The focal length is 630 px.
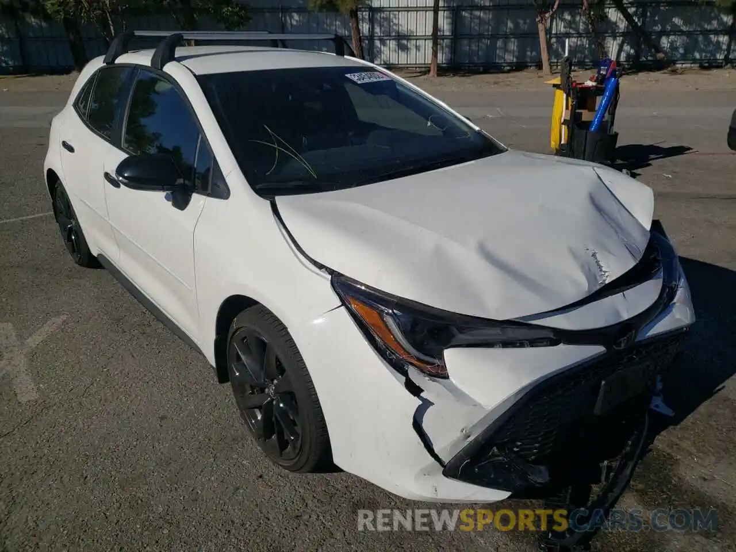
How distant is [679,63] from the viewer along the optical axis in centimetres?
2091

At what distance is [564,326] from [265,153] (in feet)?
5.35

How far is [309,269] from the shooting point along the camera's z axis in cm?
235

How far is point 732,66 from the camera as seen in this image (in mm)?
20656

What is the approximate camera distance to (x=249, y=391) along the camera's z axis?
2883 millimetres

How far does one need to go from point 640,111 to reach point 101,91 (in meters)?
11.6

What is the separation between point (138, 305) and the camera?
443cm

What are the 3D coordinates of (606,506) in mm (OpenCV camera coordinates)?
(966, 931, 2535)

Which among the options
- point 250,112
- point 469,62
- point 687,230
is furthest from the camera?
point 469,62

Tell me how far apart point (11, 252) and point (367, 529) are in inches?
175

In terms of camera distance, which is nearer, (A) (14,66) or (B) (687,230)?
(B) (687,230)

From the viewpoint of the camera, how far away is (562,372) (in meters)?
2.11

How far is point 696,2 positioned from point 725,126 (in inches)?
453

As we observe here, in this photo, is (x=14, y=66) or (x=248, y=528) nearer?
(x=248, y=528)

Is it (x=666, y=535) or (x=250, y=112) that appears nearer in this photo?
(x=666, y=535)

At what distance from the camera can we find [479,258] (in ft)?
7.58

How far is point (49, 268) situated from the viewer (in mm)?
5074

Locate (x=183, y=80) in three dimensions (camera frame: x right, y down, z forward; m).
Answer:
(-0.96, -1.01, 3.26)

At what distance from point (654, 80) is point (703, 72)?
270cm

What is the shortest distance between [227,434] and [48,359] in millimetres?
1425

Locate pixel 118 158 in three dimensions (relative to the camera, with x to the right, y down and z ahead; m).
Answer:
(-1.47, -0.69, 3.68)

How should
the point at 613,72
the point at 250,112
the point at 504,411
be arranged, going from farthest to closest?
the point at 613,72
the point at 250,112
the point at 504,411

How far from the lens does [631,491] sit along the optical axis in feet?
8.70
